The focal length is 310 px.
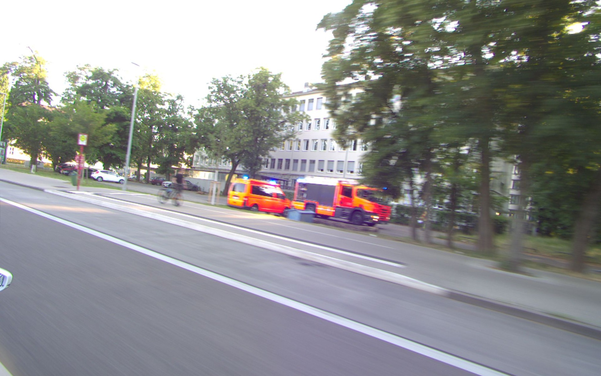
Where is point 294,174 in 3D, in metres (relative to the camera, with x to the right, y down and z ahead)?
(-1.28, -3.53, 51.45)

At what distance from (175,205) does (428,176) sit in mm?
11519

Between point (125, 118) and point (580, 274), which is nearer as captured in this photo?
point (580, 274)

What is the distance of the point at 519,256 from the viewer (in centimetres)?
852

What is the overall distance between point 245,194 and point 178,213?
698cm

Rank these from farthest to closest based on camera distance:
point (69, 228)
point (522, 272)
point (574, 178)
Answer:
point (574, 178)
point (522, 272)
point (69, 228)

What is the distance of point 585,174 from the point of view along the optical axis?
17.6 metres

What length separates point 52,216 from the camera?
893cm

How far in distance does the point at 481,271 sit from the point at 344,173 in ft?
123

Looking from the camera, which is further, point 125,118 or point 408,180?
point 125,118

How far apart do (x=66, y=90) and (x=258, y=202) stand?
52042 millimetres

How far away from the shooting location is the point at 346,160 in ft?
148

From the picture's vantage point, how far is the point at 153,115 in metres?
56.7

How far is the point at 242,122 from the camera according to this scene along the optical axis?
40.2 m

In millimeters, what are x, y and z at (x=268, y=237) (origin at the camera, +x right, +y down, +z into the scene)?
(-1018, 1188, 9357)

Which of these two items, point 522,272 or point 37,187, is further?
point 37,187

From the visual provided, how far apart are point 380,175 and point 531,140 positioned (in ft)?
20.5

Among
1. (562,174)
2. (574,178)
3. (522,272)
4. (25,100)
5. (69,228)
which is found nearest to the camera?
(69,228)

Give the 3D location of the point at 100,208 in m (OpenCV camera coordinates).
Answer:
(-8.09, 0.48, 12.44)

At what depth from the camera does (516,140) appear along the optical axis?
351 inches

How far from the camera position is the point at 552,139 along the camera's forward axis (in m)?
7.82

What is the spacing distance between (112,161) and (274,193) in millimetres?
32321

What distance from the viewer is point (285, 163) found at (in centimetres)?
5324
